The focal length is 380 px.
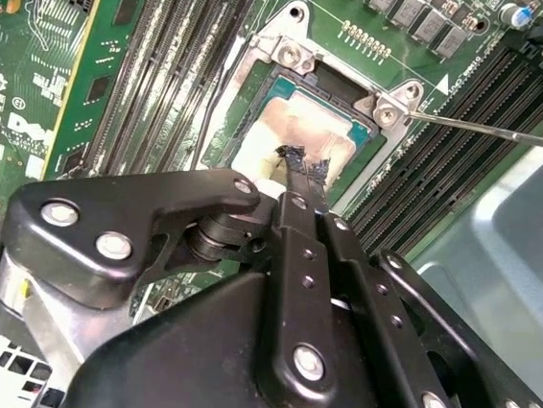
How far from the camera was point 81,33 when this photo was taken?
143 mm

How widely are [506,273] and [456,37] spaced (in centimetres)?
9.5

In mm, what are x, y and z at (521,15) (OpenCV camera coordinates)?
(87, -65, 133)

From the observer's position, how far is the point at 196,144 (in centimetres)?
16.6

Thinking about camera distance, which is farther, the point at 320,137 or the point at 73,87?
the point at 320,137

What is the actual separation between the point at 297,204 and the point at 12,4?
11.9 centimetres

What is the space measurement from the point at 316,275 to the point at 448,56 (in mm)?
106

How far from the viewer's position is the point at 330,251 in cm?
11.4

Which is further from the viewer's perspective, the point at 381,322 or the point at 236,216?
the point at 236,216

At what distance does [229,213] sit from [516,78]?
0.13 metres

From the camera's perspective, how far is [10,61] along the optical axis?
148 millimetres

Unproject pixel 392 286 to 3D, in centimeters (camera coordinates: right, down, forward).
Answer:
(3.2, 2.2, 10.1)

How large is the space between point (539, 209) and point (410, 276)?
0.275ft

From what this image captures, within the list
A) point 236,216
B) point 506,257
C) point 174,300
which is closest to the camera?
point 236,216

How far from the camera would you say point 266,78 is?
0.493ft

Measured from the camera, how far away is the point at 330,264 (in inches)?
4.38

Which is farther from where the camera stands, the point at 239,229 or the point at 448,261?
the point at 448,261

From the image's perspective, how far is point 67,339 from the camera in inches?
2.41

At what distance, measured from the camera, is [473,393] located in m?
0.09

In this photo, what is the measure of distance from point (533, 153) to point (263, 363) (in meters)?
0.17

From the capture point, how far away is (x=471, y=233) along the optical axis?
0.592ft

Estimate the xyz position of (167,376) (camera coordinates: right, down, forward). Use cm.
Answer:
(-1.5, 2.5, 5.4)

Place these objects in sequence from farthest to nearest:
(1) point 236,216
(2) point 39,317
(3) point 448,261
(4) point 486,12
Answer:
1. (3) point 448,261
2. (4) point 486,12
3. (1) point 236,216
4. (2) point 39,317
